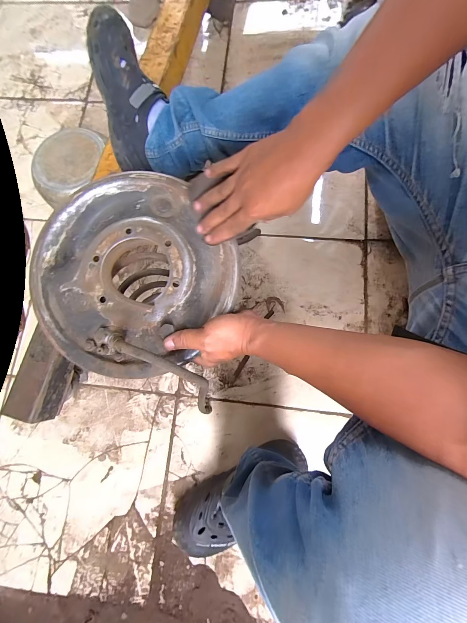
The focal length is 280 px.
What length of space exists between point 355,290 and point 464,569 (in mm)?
557

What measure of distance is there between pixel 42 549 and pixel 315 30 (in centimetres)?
150.1

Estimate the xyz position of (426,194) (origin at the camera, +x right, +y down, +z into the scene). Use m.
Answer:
(0.229, -0.139, 0.330)

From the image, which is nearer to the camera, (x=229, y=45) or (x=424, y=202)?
(x=424, y=202)

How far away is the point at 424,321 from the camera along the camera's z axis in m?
0.326

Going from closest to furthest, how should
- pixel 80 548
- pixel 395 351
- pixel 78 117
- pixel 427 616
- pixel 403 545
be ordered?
pixel 427 616, pixel 403 545, pixel 395 351, pixel 80 548, pixel 78 117

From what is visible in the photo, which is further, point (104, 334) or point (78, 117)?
point (78, 117)

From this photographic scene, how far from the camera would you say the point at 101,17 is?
17.36 inches

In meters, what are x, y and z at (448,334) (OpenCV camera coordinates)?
(0.224, 0.024, 0.290)

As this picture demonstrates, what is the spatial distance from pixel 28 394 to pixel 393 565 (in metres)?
0.536

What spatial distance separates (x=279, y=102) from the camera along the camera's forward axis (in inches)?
16.26

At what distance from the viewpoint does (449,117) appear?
1.038ft

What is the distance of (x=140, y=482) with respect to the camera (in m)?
0.577

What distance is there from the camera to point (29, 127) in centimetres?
79.1

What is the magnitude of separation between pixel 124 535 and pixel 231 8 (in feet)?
4.839

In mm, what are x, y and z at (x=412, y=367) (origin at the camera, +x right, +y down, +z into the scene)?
(142, 44, 221)

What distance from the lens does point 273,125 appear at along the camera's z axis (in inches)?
16.72

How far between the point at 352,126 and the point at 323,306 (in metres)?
0.431

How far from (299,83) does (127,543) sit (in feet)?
2.845

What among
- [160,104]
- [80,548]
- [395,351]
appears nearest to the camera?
[395,351]

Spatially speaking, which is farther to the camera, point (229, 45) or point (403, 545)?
point (229, 45)

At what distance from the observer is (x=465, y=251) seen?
30.6cm

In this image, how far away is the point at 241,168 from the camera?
31.3 centimetres
